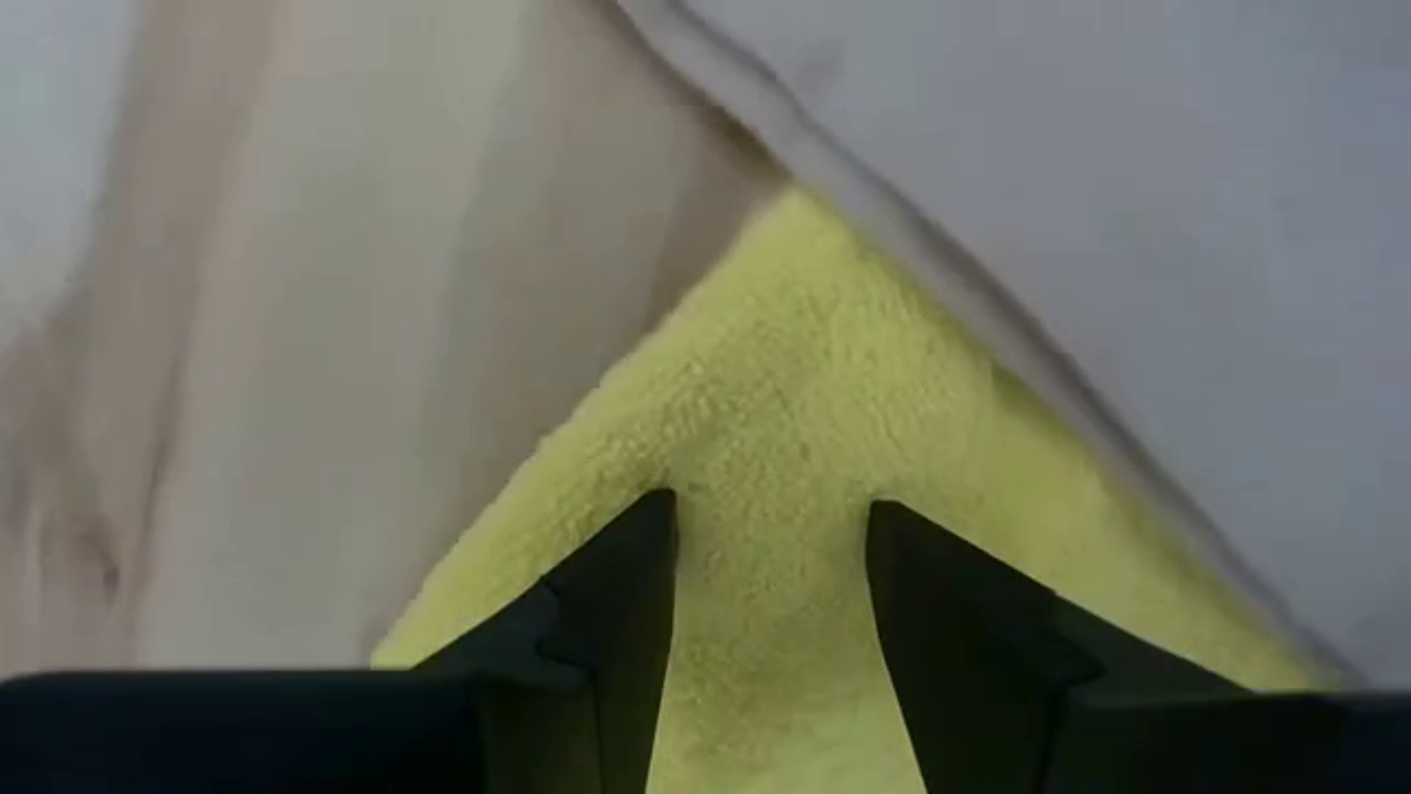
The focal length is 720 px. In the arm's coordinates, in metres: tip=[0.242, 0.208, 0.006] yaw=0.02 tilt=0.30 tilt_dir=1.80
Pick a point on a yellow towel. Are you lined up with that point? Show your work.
Yellow towel: pixel (810, 398)
Going straight down, the gripper lands at: (774, 519)
Gap right in the picture ≈ 0.005 m
Gap up in the picture ≈ 0.019 m
Picture right, in the arm's axes = (cos(yaw), sin(yaw)) = (cos(0.02), sin(0.02)) = (1.000, 0.020)
Picture up, in the arm's axes = (-sin(yaw), cos(yaw)) = (-0.020, 1.000)
Move = gap right · picture right + gap up · picture up = 0.005 · (1.000, 0.020) + 0.019 · (-0.020, 1.000) = (0.005, 0.019) m
Goal = tip + move = (0.242, 0.208) + (0.005, 0.019) = (0.247, 0.227) m
Distance to move = √(0.005² + 0.019²) = 0.01965 m
Lined up (within 0.02 m)? 0.01965 < 0.02, so yes
